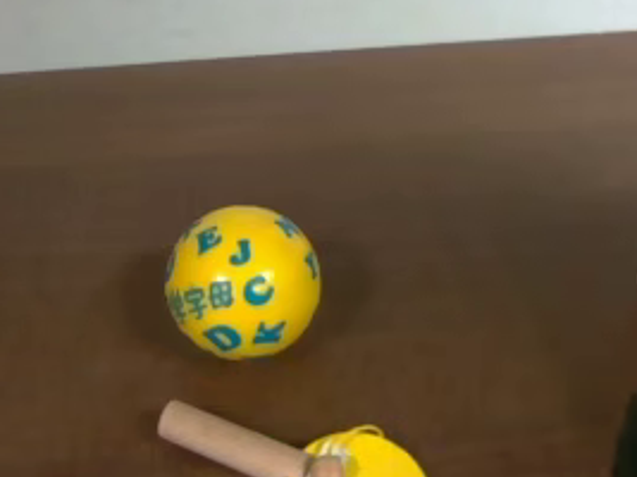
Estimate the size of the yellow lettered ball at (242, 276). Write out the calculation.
True size ~ 6.2 cm
Edge pixels: (242, 206), (242, 358)
Size in the image = 358 - 206 = 152 px
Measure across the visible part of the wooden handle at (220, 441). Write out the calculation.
True size ~ 5.8 cm
Edge pixels: (160, 417), (304, 475)
Size in the image = sqrt((304 - 160)**2 + (475 - 417)**2) = 155 px
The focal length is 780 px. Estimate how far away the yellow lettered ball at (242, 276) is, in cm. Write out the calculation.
Distance = focal length * true size / size in the image = 780 * 6.2 / 152 = 31.8 cm
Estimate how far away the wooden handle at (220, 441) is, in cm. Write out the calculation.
Distance = focal length * true size / size in the image = 780 * 5.8 / 155 = 29.2 cm
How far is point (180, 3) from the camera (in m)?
0.61
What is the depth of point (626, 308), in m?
0.35
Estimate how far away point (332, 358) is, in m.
0.33
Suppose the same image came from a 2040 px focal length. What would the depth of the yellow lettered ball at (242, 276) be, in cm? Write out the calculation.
Distance = focal length * true size / size in the image = 2040 * 6.2 / 152 = 83.2 cm
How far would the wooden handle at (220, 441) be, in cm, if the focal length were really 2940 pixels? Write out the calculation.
Distance = focal length * true size / size in the image = 2940 * 5.8 / 155 = 110.0 cm
